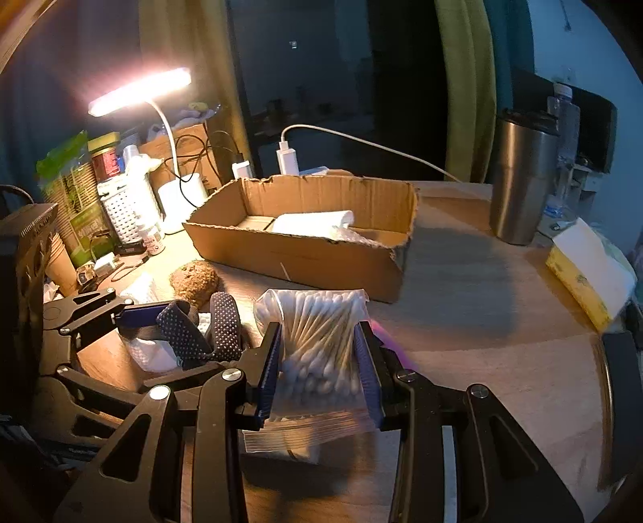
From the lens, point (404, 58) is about 57.9 cm away.
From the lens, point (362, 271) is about 19.9 cm away.
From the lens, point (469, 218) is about 30.5 cm away.
